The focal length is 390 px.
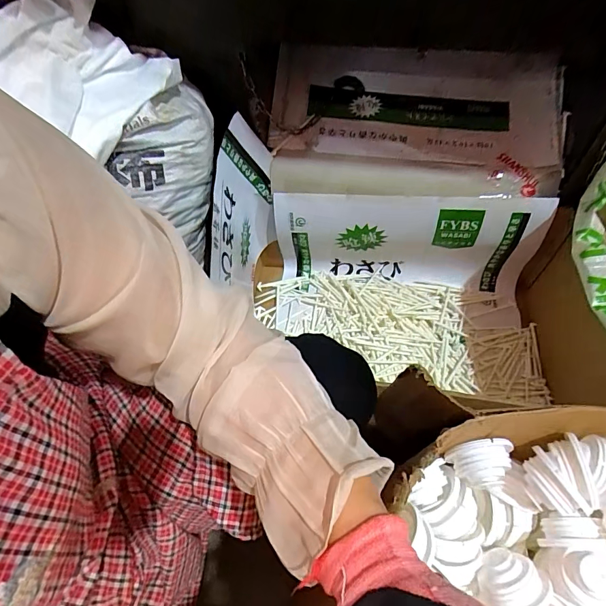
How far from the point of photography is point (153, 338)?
0.257 m

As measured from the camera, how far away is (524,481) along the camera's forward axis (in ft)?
1.413

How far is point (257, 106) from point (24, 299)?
578 millimetres

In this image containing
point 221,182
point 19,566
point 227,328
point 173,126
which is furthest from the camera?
point 221,182

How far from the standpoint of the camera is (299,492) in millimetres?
248

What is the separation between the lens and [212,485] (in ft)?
1.199

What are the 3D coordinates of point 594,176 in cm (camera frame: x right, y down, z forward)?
(53.9, -23.3, 72.4)

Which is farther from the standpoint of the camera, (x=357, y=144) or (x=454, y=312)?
(x=454, y=312)

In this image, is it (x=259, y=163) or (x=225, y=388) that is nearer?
(x=225, y=388)

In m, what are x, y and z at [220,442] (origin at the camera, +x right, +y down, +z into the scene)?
(-0.060, 0.100, 0.283)

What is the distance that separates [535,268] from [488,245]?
16.1 cm

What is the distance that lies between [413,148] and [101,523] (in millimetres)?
787

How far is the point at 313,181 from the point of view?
78.7 cm

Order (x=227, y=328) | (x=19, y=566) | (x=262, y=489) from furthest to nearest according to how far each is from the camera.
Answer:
1. (x=227, y=328)
2. (x=262, y=489)
3. (x=19, y=566)

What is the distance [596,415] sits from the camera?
40.8cm

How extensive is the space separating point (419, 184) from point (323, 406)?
2.039 ft

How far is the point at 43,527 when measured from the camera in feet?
0.735

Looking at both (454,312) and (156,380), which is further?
(454,312)

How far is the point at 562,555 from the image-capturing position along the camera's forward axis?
0.397 metres

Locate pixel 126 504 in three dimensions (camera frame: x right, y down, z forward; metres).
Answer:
(-0.169, 0.193, 0.376)

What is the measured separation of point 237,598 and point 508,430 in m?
0.513

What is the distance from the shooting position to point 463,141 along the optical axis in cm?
80.2

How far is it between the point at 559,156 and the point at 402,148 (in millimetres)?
321
